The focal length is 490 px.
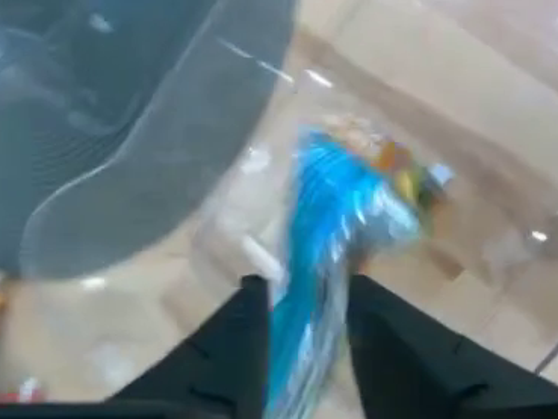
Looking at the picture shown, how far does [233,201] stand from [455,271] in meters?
0.123

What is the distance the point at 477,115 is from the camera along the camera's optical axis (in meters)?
0.240

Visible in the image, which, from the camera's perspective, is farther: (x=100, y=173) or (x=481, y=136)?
(x=100, y=173)

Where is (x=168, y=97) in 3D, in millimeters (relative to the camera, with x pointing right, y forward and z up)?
(-66, 297, 67)

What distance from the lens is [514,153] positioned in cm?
23.2

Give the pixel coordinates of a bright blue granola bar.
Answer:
(318,236)

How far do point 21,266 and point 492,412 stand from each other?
0.334 m

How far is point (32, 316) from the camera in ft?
1.049

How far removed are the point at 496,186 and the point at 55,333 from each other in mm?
274

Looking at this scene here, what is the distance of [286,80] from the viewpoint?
0.901 ft

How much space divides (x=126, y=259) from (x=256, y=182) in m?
0.095

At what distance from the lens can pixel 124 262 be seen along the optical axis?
29.9 centimetres

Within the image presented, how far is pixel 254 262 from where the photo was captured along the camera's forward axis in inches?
10.69

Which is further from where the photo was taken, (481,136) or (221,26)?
(221,26)

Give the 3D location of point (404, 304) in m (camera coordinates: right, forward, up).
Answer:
(0.023, 0.090, -0.017)

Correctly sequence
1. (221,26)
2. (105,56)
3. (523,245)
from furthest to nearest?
(105,56), (221,26), (523,245)

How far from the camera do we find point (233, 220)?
0.278 m

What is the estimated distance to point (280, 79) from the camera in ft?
0.906

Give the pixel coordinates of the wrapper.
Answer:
(301, 345)
